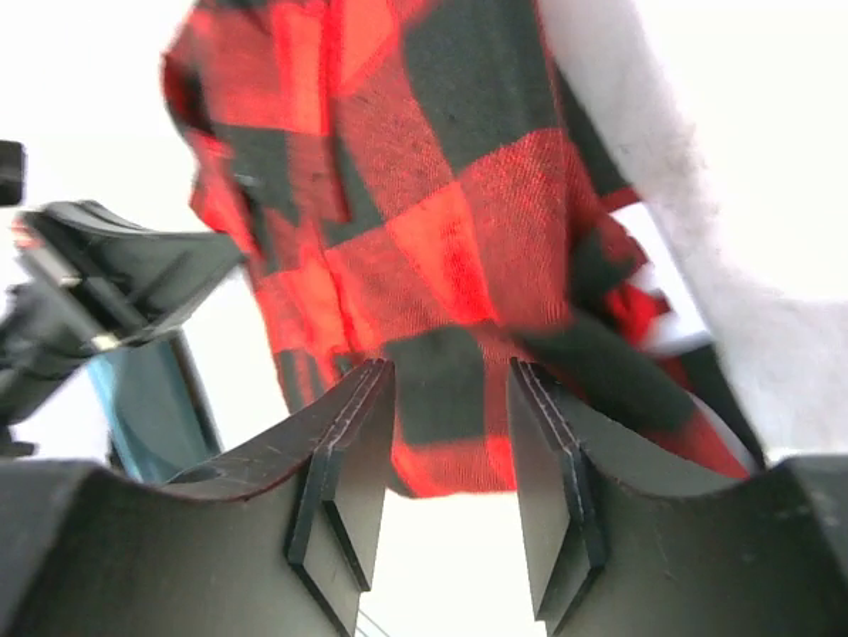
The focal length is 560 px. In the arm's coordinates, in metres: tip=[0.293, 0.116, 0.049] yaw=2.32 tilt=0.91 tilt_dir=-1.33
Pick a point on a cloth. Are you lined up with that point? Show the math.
Cloth: at (408, 174)
Where the gripper would land if it went straight down: (476, 346)
Error right in the image ≈ -0.033 m
Error up in the image ≈ 0.041 m
Image right, in the arm's axes = (cos(yaw), sin(yaw)) = (cos(2.32), sin(2.32)) = (-0.681, 0.732)
Image up, in the arm's axes = (-sin(yaw), cos(yaw)) = (-0.732, -0.681)
Move = error right * image right + error up * image up = -0.033 * (-0.681, 0.732) + 0.041 * (-0.732, -0.681) = (-0.008, -0.052) m
Goal = tip + move = (0.293, 0.116) + (-0.008, -0.052) = (0.285, 0.064) m
Length of the move = sqrt((-0.008)^2 + (-0.052)^2) = 0.053 m
Lined up (within 0.02 m)? 0.053 >= 0.02, so no
